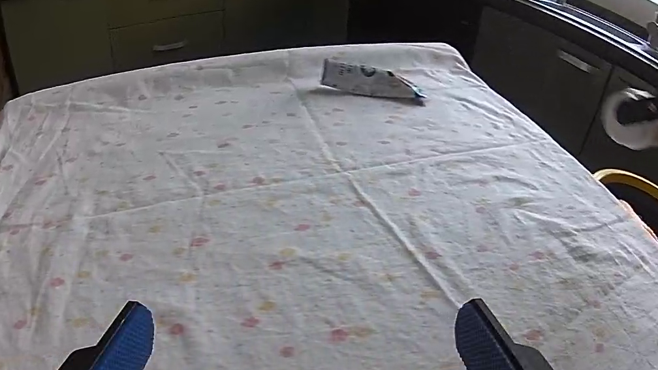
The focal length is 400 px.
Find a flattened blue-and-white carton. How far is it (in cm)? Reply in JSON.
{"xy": [372, 82], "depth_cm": 43.5}
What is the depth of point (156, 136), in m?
0.356
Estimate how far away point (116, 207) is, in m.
0.278
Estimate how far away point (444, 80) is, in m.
0.500
